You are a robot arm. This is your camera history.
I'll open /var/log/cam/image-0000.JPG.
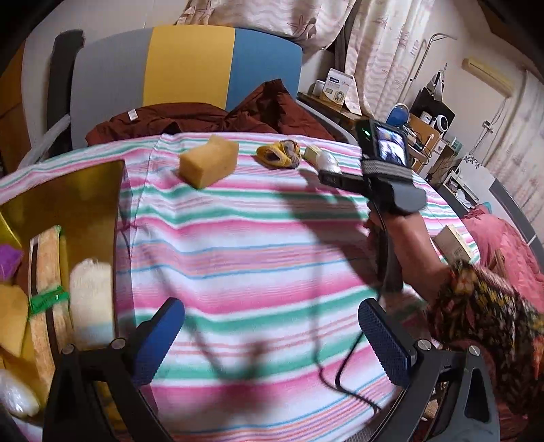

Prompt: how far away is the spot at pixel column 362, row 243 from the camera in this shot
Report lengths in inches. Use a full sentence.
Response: The scene depth at the spot at pixel column 362, row 243 is 11.2 in.

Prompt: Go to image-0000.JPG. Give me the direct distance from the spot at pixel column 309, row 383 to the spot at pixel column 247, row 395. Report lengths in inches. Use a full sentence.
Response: The real-world distance between the spot at pixel column 309, row 383 and the spot at pixel column 247, row 395 is approximately 2.1 in.

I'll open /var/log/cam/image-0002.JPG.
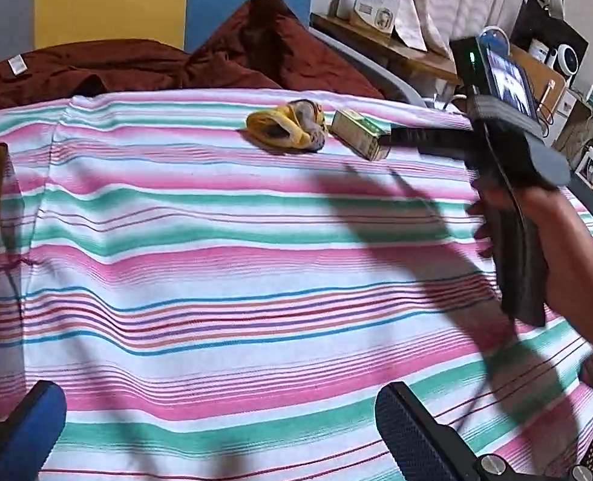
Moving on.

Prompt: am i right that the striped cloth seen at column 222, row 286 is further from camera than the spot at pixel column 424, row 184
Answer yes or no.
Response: No

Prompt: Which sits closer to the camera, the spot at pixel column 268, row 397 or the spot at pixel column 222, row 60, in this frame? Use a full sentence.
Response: Of the spot at pixel column 268, row 397 and the spot at pixel column 222, row 60, the shallower in depth is the spot at pixel column 268, row 397.

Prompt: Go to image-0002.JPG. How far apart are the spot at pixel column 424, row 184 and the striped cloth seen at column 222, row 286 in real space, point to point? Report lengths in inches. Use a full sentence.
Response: The direct distance between the spot at pixel column 424, row 184 and the striped cloth seen at column 222, row 286 works out to 11.3 in.

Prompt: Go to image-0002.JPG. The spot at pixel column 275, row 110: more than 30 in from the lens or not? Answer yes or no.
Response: No

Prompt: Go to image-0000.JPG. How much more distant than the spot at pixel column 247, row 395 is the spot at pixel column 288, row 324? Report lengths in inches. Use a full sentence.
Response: The camera's distance to the spot at pixel column 288, row 324 is greater than its distance to the spot at pixel column 247, row 395 by 2.0 in.

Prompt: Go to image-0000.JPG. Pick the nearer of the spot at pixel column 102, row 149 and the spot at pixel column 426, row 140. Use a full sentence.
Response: Out of the spot at pixel column 102, row 149 and the spot at pixel column 426, row 140, closest to the camera is the spot at pixel column 102, row 149.

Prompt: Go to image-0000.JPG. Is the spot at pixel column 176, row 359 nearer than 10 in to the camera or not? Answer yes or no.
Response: Yes

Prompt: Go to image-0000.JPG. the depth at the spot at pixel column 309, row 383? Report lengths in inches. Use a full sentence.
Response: The image puts the spot at pixel column 309, row 383 at a depth of 5.7 in.

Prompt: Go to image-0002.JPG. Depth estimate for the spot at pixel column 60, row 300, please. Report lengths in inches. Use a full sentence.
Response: From where the picture was taken, the spot at pixel column 60, row 300 is about 6.8 in away.

